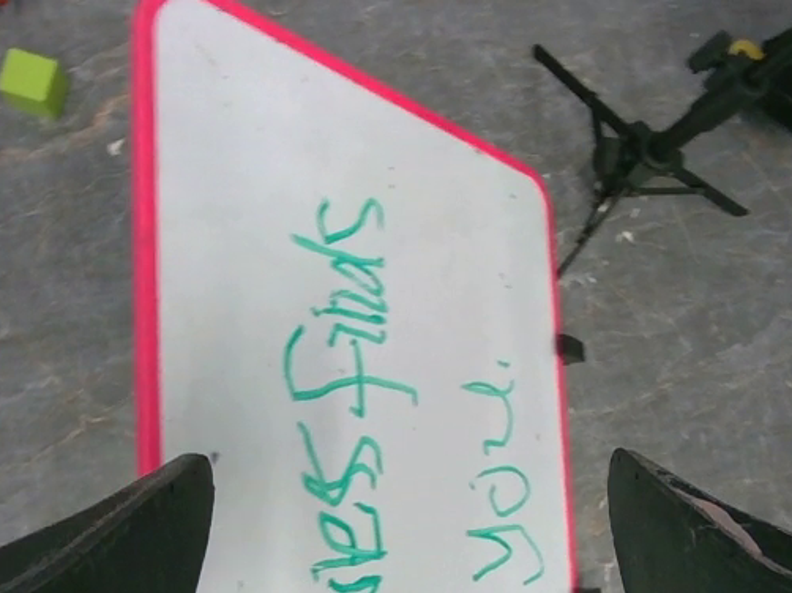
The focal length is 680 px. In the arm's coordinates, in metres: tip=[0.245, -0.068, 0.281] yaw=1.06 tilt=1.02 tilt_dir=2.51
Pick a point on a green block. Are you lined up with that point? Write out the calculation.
Green block: pixel (30, 82)
Where the gripper would land if lowered straight down: (352, 467)
Offset right in the image ~ -0.167 m
Offset up in the image ~ 0.212 m
Image right, in the arm's axes = (cos(yaw), sin(yaw)) = (cos(1.06), sin(1.06)) = (0.489, 0.872)
Image up, in the arm's axes = (-sin(yaw), cos(yaw)) = (-0.872, 0.489)
Move = offset right * image right + offset up * image up = -0.167 * (0.489, 0.872) + 0.212 * (-0.872, 0.489) = (-0.267, -0.042) m
Goal = tip + move = (0.245, -0.068) + (-0.267, -0.042) = (-0.022, -0.110) m
Distance to move = sqrt((-0.267)**2 + (-0.042)**2) = 0.270 m
Lined up (within 0.02 m)? 0.270 >= 0.02, so no
